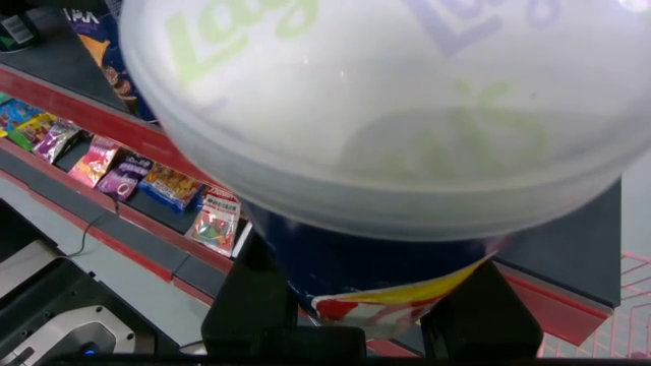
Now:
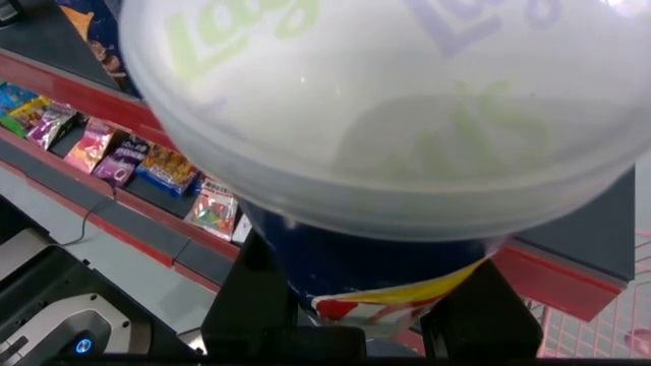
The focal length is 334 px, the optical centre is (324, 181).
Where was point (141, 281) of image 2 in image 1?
[139, 295]
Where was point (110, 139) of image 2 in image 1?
[114, 154]
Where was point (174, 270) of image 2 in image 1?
[173, 285]
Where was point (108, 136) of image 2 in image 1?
[112, 151]
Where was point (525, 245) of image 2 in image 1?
[516, 271]
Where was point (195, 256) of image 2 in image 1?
[194, 271]
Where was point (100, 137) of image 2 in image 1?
[104, 152]
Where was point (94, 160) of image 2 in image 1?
[97, 174]
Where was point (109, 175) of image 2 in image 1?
[112, 189]
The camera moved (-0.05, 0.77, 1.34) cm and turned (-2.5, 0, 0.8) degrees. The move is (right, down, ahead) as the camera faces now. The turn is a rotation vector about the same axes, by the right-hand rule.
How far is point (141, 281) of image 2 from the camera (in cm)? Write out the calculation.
Match in image 1: (139, 295)
Lens distortion: small
Without the rotation = (139, 295) rotated by (2.5, 0, -0.8) degrees = (143, 281)
Shift in x = 143 − 141 = 2 px, too small to triangulate
Estimated depth ≈ 117.0 cm
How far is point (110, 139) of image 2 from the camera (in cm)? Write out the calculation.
Match in image 1: (114, 154)
Lens distortion: small
Without the rotation = (114, 154) rotated by (2.5, 0, -0.8) degrees = (113, 142)
Shift in x = 113 − 110 = 3 px, too small to triangulate
Estimated depth ≈ 87.9 cm
